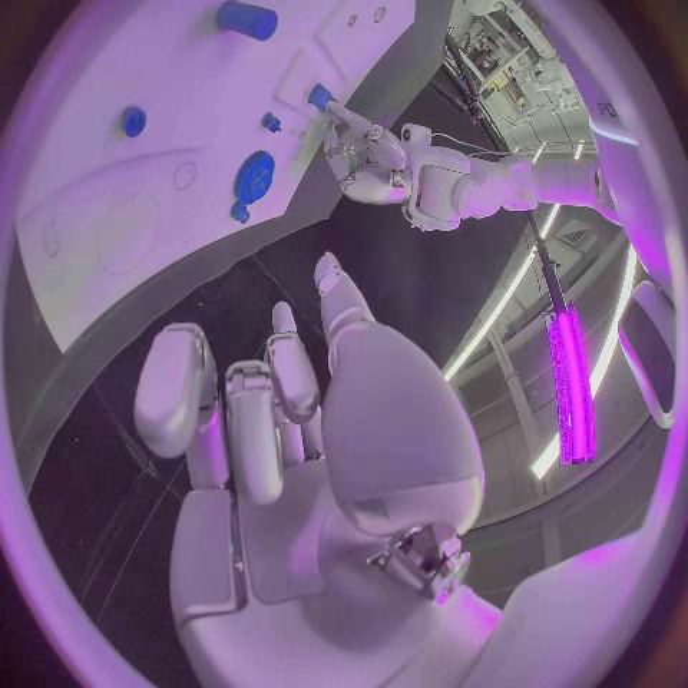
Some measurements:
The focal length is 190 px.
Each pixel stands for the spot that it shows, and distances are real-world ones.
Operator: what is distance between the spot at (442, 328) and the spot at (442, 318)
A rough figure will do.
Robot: 6 cm
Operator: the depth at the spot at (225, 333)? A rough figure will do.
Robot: 67 cm
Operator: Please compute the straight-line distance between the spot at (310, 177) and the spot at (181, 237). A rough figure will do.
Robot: 29 cm
